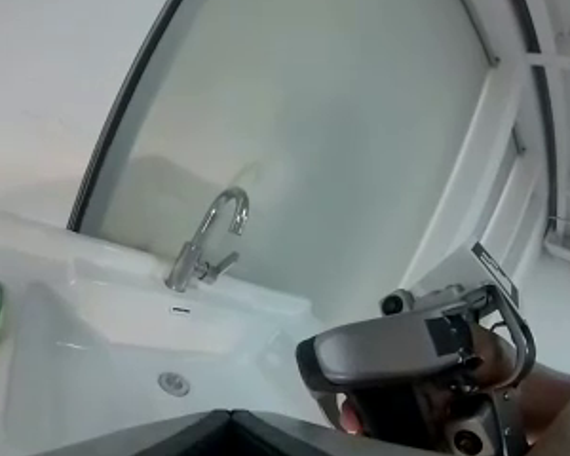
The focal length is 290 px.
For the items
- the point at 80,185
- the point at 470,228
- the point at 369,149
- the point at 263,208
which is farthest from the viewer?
the point at 470,228

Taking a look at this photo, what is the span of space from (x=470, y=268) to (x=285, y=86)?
0.804 metres

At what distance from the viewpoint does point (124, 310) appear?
47.0cm

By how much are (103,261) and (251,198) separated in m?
0.478

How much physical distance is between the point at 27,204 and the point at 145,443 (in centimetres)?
56.9

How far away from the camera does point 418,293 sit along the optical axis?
0.664ft

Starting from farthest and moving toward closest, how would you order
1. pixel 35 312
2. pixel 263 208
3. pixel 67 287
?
pixel 263 208, pixel 67 287, pixel 35 312

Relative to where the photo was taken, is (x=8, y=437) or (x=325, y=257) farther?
(x=325, y=257)

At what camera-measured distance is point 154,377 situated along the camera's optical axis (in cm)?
46.5

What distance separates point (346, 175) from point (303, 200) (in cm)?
21.6

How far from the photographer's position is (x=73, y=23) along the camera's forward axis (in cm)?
38.1

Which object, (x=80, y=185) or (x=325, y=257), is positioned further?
(x=325, y=257)

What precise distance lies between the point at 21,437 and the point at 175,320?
15.96 inches

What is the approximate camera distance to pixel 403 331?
12.6 cm

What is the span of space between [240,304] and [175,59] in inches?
25.37

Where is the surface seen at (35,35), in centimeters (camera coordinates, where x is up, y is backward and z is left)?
(36.4, -34.7, 40.9)

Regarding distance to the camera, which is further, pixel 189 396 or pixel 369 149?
pixel 369 149

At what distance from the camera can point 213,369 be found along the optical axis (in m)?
0.589

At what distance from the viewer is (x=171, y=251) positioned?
0.759 metres

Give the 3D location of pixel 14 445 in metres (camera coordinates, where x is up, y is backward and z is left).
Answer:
(-0.170, -0.123, 0.210)

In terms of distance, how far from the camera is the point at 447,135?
1445 mm

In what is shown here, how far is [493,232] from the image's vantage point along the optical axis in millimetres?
2162

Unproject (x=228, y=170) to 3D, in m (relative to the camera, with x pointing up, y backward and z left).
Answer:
(0.167, -0.802, 0.155)
